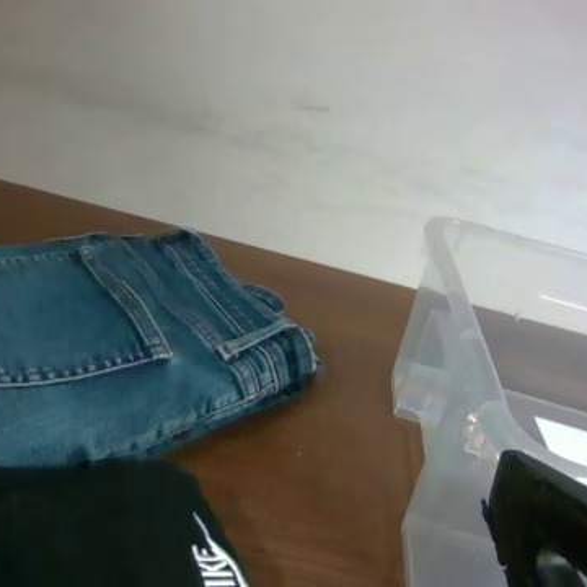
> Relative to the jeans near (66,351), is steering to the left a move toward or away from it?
toward
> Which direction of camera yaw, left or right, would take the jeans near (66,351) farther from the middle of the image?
right
